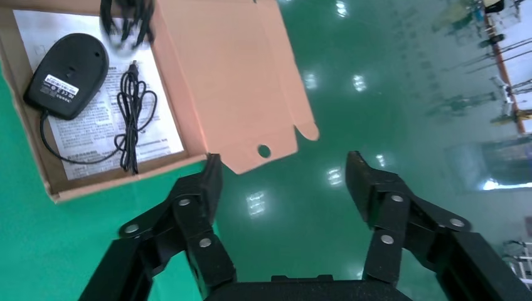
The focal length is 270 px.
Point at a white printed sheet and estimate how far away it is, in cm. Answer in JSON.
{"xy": [95, 119], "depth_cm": 34.2}
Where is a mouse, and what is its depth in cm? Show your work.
Position in the image: (66, 75)
Edges: (50, 114), (89, 35)
Size in pixels = √((89 - 50)² + (114 - 35)²) = 88 px
True size ≈ 10.8 cm
Depth = focal length × true size / size in pixels = 270 × 10.8 / 88 = 33.1 cm
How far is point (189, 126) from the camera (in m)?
0.401
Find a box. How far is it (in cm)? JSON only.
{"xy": [232, 81], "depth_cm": 42.2}
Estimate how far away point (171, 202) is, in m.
0.111
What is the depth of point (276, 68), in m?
0.475
